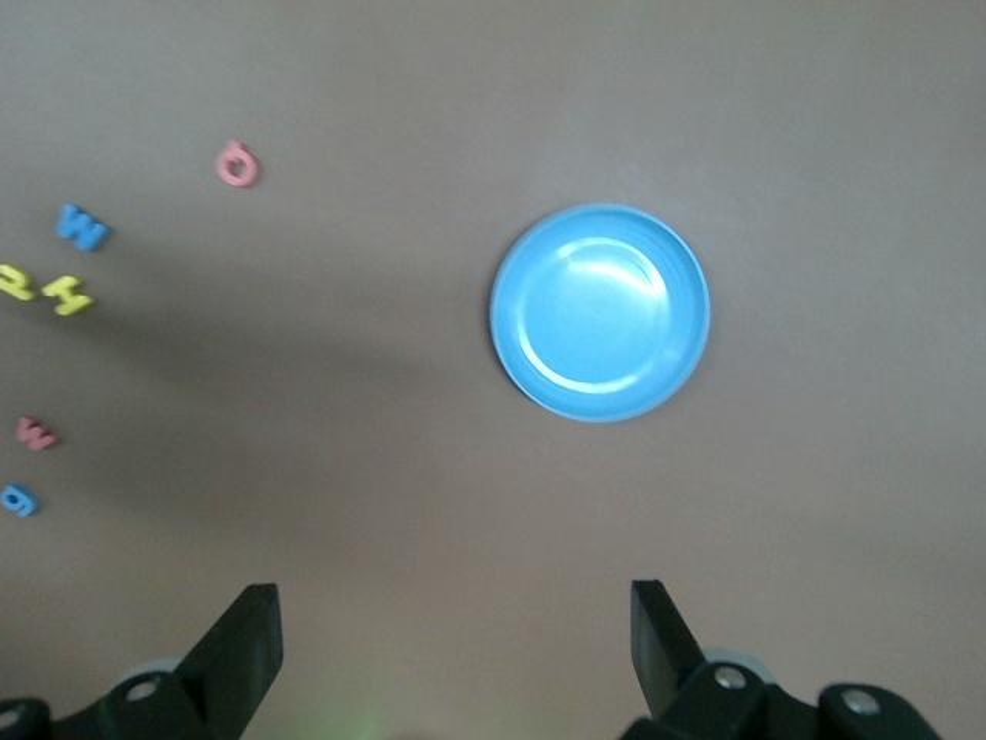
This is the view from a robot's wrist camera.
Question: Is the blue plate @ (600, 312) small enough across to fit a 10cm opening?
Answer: no

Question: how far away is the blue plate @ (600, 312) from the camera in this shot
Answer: around 56.3cm

